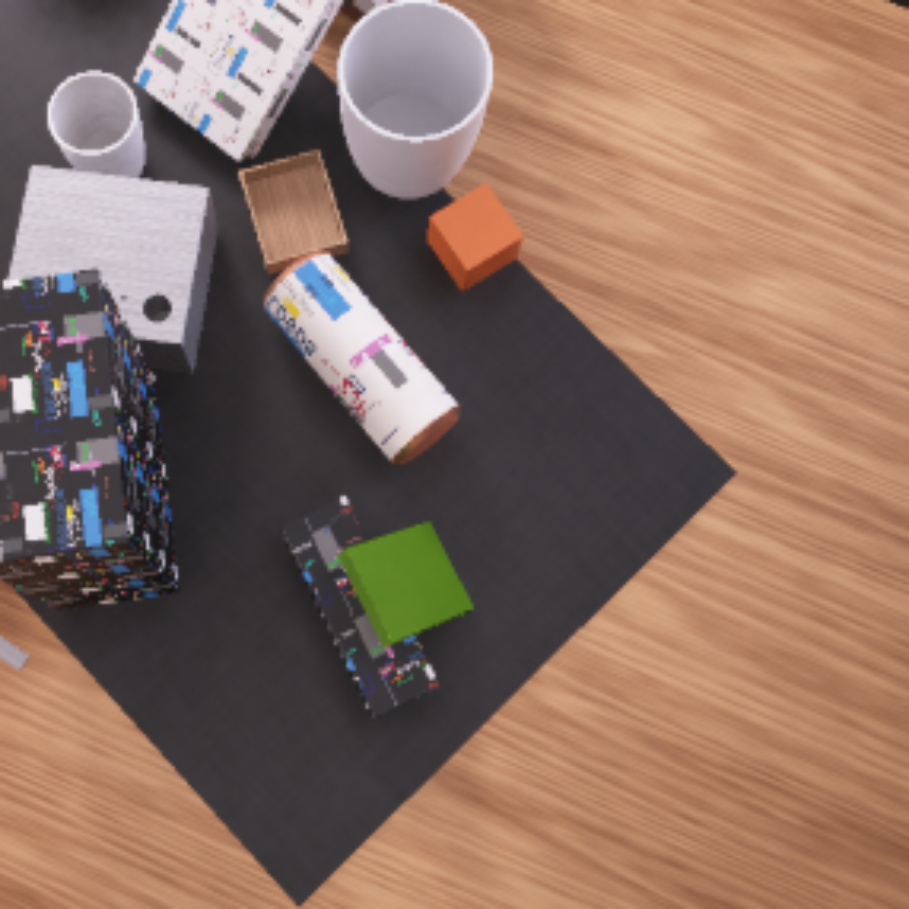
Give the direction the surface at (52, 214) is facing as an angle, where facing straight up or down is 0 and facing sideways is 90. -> 0°
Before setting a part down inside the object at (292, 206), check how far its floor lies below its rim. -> 1.9cm
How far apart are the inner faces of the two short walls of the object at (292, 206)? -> 6.2cm
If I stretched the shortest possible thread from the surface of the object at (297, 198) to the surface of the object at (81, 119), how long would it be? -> 6.2cm
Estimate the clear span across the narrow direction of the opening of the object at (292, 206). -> 5.0cm
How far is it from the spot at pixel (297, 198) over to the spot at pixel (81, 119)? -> 14.7cm
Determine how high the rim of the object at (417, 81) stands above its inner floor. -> 10.5cm
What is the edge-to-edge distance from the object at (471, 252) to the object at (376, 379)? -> 5.6cm
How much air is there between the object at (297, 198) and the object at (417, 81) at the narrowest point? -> 1.9cm
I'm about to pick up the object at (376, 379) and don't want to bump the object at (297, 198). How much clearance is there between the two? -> 0.6cm
